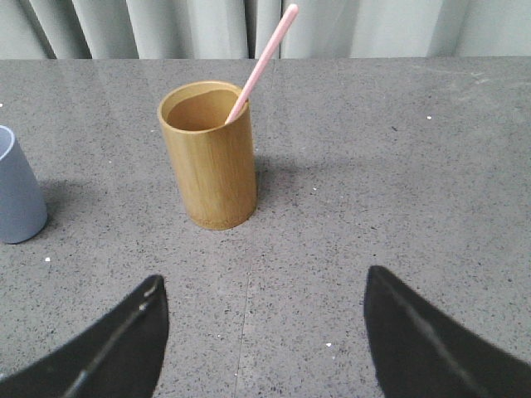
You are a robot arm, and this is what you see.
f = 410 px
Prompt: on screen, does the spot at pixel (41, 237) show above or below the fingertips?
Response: above

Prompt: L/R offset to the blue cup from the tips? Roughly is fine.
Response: 24 centimeters left

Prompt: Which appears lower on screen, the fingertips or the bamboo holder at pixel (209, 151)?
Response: the fingertips

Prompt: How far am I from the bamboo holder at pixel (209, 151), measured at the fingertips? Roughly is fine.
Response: ~24 centimeters

